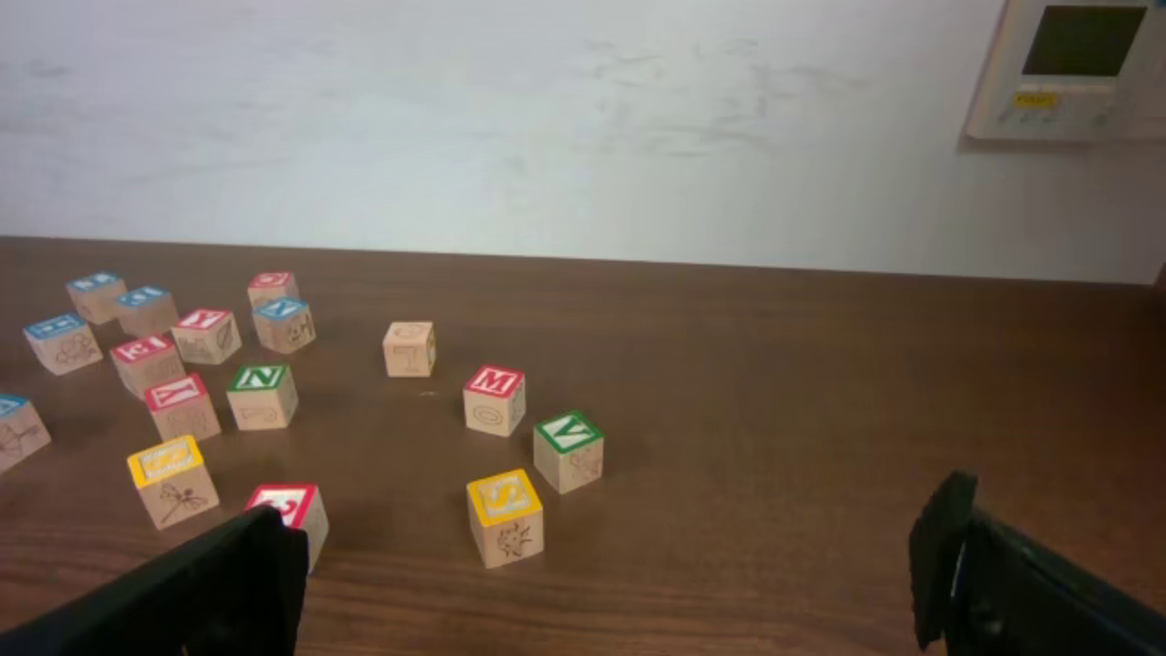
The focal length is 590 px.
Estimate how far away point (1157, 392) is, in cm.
43.9
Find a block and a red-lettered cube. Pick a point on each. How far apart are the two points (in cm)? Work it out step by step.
Block: at (503, 500), depth ~ 28.7 cm
Red-lettered cube: at (148, 361), depth ~ 39.3 cm
Offset across the image ~ 25.9 cm
Depth offset = 39.3 - 28.7 = 10.6 cm
Distance = sqrt(offset across the image**2 + depth offset**2) = sqrt(25.9**2 + 10.6**2) = 28.0 cm
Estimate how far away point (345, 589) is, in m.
0.277
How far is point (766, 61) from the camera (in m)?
0.522
